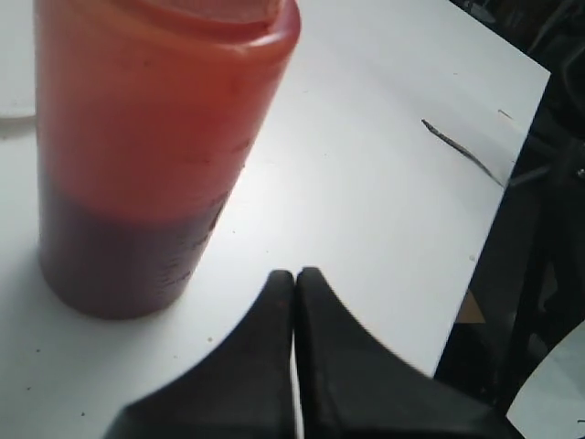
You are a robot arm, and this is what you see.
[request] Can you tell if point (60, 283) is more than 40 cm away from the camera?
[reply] no
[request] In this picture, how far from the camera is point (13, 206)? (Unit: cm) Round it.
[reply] Around 22 cm.
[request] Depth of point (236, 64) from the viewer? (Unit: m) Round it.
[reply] The depth is 0.11 m.
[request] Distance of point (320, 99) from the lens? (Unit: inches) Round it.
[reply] The depth is 15 in.
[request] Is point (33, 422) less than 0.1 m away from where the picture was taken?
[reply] no
